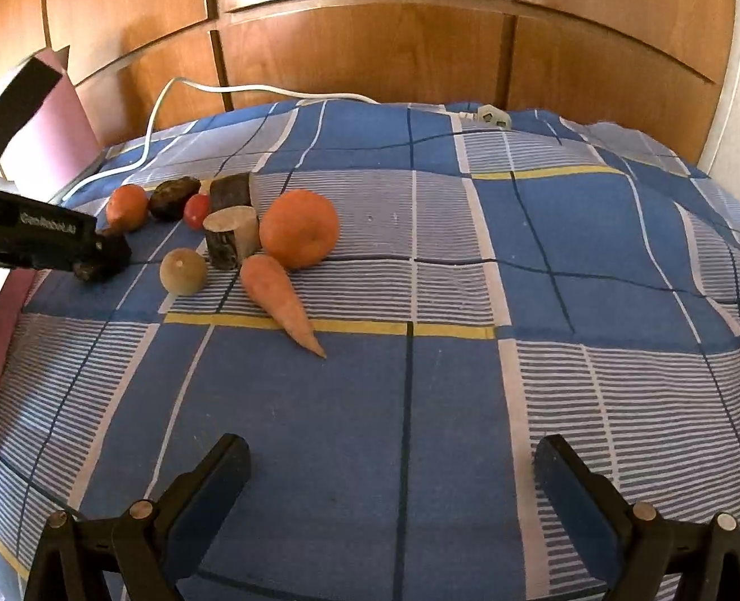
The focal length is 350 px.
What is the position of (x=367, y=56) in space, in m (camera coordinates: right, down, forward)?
(-0.009, -0.319, 0.369)

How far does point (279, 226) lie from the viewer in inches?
6.22

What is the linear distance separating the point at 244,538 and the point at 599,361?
0.16 metres

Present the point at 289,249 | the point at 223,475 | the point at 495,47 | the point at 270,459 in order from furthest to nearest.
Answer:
the point at 495,47 → the point at 289,249 → the point at 270,459 → the point at 223,475

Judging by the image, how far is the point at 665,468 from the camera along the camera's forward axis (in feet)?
0.29

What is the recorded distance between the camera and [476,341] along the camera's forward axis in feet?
0.45

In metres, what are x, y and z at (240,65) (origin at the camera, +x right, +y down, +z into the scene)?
(-0.185, -0.333, 0.380)

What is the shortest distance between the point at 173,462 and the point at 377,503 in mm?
77

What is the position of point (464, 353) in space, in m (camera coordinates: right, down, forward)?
(0.038, 0.021, 0.135)

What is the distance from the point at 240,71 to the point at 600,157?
0.47 m

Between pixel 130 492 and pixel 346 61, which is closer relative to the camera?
pixel 130 492

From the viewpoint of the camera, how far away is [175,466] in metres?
0.10

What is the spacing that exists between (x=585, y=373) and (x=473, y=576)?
94 mm

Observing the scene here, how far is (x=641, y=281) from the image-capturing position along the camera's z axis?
0.16 metres

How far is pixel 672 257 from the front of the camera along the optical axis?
6.89 inches

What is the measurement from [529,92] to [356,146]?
28.1 centimetres

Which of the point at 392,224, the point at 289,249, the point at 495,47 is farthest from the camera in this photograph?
the point at 495,47

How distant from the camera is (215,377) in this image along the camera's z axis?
0.13 m

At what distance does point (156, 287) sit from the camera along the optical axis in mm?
176

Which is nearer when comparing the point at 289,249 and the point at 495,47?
the point at 289,249

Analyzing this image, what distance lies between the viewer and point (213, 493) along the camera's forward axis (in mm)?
75

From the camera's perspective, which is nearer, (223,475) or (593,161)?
(223,475)

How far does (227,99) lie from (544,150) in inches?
17.07
